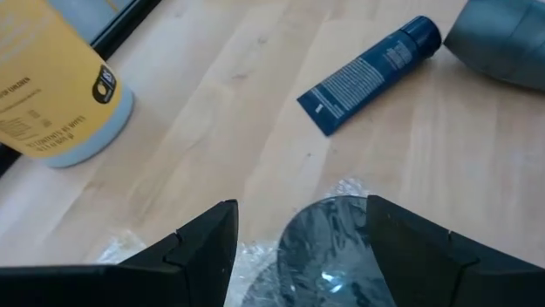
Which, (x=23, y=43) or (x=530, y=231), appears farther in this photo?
(x=23, y=43)

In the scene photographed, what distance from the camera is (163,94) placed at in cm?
27.3

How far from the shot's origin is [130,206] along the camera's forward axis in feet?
0.686

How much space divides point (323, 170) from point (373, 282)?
0.074m

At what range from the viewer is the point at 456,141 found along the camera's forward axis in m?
0.168

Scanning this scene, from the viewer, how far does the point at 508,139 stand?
0.525ft

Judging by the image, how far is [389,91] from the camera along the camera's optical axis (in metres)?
0.202

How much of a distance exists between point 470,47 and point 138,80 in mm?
293

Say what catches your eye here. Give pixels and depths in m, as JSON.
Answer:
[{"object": "wrapped disc", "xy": [329, 253], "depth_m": 0.138}]

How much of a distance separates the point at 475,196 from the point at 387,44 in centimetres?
11.2

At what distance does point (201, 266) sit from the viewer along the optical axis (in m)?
0.069

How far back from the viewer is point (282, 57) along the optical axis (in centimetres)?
25.4

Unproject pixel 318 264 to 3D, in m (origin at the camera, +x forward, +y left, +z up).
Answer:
(0.136, -0.022, -0.054)

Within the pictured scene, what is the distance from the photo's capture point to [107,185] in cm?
22.7

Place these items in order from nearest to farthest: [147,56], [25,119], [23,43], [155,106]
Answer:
[23,43] → [25,119] → [155,106] → [147,56]

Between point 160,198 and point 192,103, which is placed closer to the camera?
point 160,198

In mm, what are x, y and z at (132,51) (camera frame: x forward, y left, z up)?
(339, 169, 122)

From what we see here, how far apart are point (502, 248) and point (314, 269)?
91mm
